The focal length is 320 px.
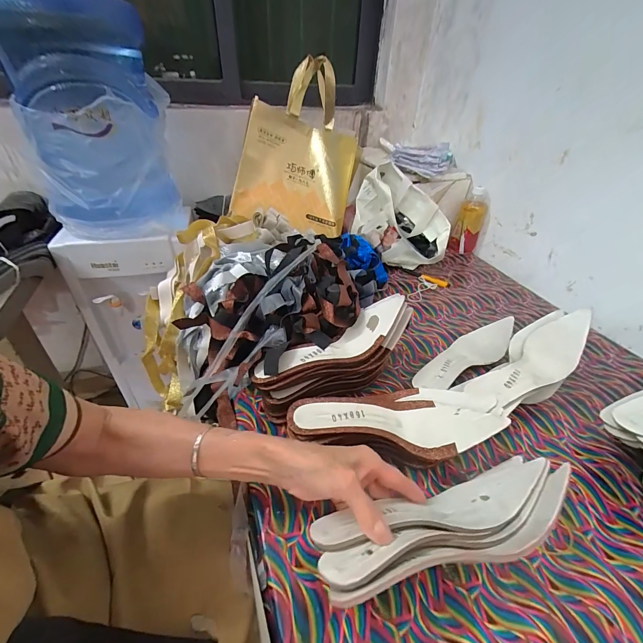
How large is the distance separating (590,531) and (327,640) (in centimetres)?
32.2

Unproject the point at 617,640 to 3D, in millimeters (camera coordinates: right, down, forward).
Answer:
(277, 299, 301)

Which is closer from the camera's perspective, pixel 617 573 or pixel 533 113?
pixel 617 573

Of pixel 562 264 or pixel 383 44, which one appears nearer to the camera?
pixel 562 264

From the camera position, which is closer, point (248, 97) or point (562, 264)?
point (562, 264)

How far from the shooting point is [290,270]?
53.4 centimetres

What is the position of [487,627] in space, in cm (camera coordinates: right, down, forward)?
(15.7, 29.0, 30.4)

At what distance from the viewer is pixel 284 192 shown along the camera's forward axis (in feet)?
3.045

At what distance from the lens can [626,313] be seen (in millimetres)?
665

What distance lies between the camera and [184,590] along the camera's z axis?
40.2 centimetres

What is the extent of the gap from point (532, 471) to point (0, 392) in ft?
1.615

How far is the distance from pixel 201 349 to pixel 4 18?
0.674 metres

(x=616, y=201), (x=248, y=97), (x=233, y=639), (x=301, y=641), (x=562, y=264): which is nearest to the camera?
(x=301, y=641)

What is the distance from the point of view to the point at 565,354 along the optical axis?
1.659ft

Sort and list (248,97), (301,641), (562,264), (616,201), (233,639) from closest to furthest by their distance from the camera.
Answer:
(301,641) < (233,639) < (616,201) < (562,264) < (248,97)

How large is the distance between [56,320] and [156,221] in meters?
0.741

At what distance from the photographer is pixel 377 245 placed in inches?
34.31

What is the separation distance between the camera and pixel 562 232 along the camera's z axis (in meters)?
0.761

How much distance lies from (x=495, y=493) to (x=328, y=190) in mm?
827

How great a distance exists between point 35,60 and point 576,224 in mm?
1143

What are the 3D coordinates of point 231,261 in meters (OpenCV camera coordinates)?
(-0.169, -0.112, 0.602)

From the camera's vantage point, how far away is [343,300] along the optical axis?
1.556ft

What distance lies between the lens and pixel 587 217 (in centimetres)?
71.1
